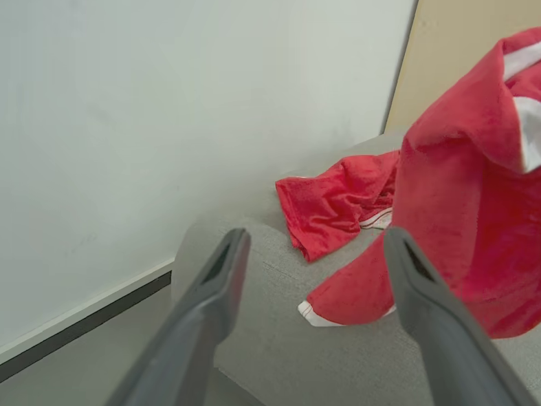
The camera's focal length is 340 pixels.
more distant: the surface at (509, 25) or the surface at (40, 290)	The surface at (509, 25).
depth reading for the surface at (123, 165)	65.7 cm.
depth of the surface at (111, 272)	72.4 cm.
estimated depth of the surface at (91, 199)	63.3 cm.
the surface at (76, 103) observed depth	55.4 cm.
the surface at (100, 315) depth estimate	73.3 cm.
3D distance between the surface at (40, 290) and the surface at (100, 315)	15.0 cm.
